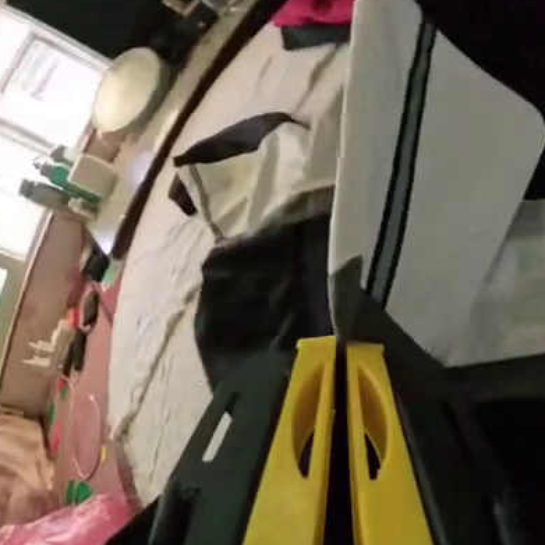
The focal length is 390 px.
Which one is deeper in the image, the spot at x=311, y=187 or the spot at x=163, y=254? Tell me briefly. The spot at x=163, y=254 is the farther one.
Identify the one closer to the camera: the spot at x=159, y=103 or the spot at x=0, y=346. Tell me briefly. The nearer one is the spot at x=159, y=103.
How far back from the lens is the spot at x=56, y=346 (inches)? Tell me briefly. About 55.8 inches from the camera.
